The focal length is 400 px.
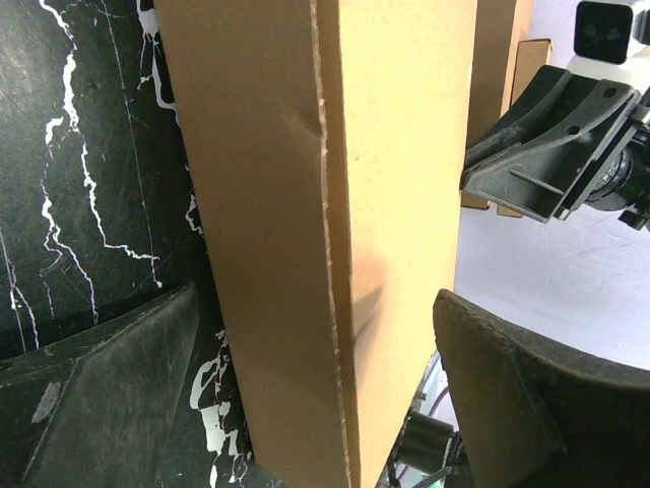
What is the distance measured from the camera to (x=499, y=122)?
0.29 meters

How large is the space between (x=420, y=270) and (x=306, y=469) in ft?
0.34

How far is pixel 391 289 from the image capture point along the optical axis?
0.16m

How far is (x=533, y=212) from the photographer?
0.28 metres

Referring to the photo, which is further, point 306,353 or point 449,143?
point 449,143

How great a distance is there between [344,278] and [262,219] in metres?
0.03

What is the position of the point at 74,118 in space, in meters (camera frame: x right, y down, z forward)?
(-0.064, -0.034, 0.104)

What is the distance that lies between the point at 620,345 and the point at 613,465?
0.69 meters

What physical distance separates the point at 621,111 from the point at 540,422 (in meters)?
0.26

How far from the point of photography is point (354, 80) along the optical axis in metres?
0.10

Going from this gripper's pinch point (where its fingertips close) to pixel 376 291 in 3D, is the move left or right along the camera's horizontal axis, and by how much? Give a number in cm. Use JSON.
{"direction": "right", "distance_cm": 2.2}

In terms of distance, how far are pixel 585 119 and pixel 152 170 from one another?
262 mm

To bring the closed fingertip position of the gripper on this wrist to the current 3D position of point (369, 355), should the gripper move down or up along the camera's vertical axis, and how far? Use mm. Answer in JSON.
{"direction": "down", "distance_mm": 20}

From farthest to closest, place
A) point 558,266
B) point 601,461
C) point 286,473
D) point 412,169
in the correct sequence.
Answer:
1. point 558,266
2. point 286,473
3. point 412,169
4. point 601,461

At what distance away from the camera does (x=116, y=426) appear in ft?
0.30

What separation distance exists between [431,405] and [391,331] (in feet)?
1.75

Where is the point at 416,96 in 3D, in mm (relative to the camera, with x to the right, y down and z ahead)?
(36, -55, 146)

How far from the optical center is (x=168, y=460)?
156 mm

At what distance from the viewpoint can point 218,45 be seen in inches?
3.92

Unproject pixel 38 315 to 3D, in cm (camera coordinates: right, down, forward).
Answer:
(-7.4, 1.8, 10.5)

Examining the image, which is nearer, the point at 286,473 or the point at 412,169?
the point at 412,169

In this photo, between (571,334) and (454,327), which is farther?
(571,334)

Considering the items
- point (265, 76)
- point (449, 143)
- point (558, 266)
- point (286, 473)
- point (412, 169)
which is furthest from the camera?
point (558, 266)

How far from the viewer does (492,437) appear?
0.10 meters

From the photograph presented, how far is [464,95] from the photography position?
0.23 m

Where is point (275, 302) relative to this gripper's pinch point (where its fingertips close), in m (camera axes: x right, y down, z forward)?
(-0.012, 0.000, -0.016)

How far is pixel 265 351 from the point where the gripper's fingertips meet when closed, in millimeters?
27
